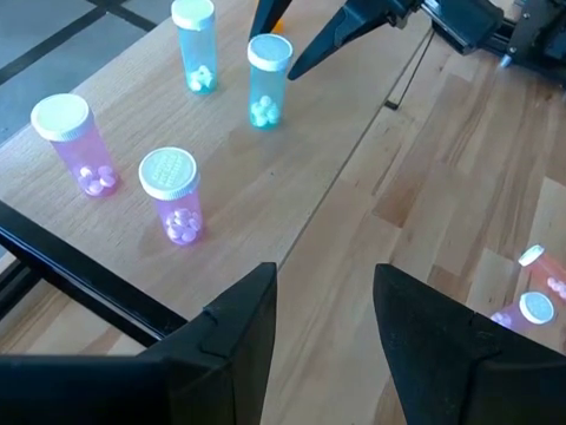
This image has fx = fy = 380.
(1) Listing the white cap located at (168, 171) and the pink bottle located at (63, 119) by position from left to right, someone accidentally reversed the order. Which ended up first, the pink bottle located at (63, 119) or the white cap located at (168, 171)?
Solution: the white cap
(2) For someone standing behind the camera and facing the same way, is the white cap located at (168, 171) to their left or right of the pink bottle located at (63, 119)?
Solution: right
